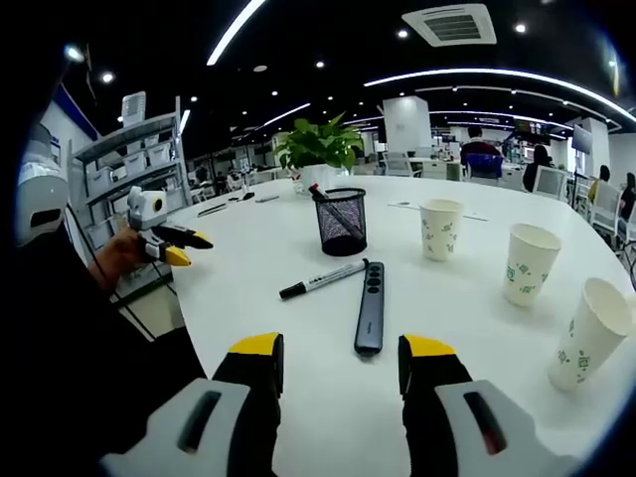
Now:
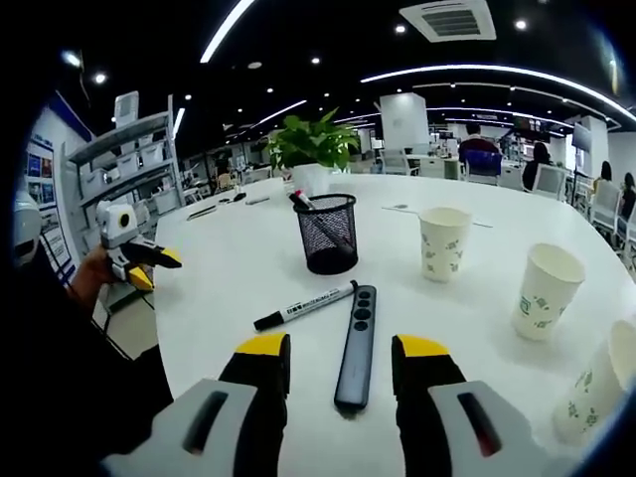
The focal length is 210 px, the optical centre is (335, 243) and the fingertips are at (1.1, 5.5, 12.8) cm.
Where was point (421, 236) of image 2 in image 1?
[421, 221]
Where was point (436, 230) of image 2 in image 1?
[434, 215]
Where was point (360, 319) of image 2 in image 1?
[372, 285]
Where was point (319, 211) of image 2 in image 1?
[335, 200]
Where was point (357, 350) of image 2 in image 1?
[371, 308]
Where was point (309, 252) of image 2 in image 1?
[324, 237]
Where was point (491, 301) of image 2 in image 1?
[483, 276]
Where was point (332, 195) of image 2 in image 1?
[343, 189]
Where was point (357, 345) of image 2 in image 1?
[371, 305]
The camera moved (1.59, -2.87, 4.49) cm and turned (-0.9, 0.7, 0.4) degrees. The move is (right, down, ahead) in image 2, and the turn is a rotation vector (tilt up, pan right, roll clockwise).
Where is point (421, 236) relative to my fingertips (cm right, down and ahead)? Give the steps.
Match in image 1: (421, 221)
Lens distortion: small
Without the rotation = (421, 221) rotated by (0.9, -0.7, -0.4) degrees = (418, 217)
Disparity in y = 217 - 236 = -19 px
Pixels from centre = 217 - 243 = -26 px
Depth = (focal length * move down - pixels from centre * move ahead) / disparity = (210 * (-2.87) - (-26) * 4.49) / (-19) = (-602.7 - (-116.74)) / (-19) = -485.96 / (-19) = 25.6 cm
Right of the camera: about 11.2 cm
Down from the camera: about -1.0 cm
From the fingertips = (right, down, depth) - fingertips = (11.2, -1.0, 25.6) - (1.1, 5.5, 12.8) = (10.1, -6.5, 12.8) cm
Would closing now pinch that exact spot? no
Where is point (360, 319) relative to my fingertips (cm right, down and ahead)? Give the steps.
Match in image 1: (372, 285)
Lens distortion: small
Without the rotation = (372, 285) rotated by (0.9, -0.7, -0.4) degrees = (370, 281)
Disparity in y = 281 - 319 = -38 px
Pixels from centre = 281 - 243 = 38 px
Depth = (focal length * move down - pixels from centre * move ahead) / disparity = (210 * (-2.87) - 38 * 4.49) / (-38) = (-602.7 - 170.62) / (-38) = -773.32 / (-38) = 20.4 cm
Right of the camera: about 2.5 cm
Down from the camera: about 7.8 cm
From the fingertips = (right, down, depth) - fingertips = (2.5, 7.8, 20.4) - (1.1, 5.5, 12.8) = (1.4, 2.3, 7.6) cm
Would closing now pinch that exact spot? no
